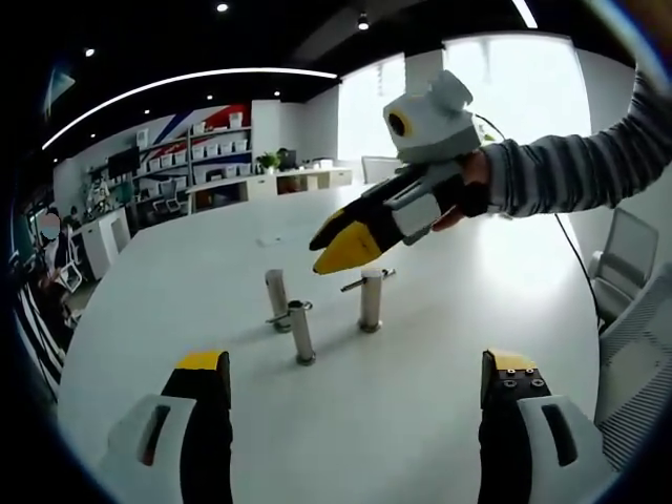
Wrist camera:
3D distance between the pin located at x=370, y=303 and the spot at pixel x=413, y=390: 9.1 cm
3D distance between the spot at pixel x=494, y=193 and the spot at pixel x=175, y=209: 490.5 cm
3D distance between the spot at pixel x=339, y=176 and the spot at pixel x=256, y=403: 345.7 cm
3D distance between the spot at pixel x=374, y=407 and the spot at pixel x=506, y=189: 21.2 cm
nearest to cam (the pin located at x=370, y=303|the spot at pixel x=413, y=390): the spot at pixel x=413, y=390
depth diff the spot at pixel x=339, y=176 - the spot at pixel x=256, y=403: 317.6 cm
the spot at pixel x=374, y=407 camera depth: 14.3 cm
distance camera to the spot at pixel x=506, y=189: 15.4 cm
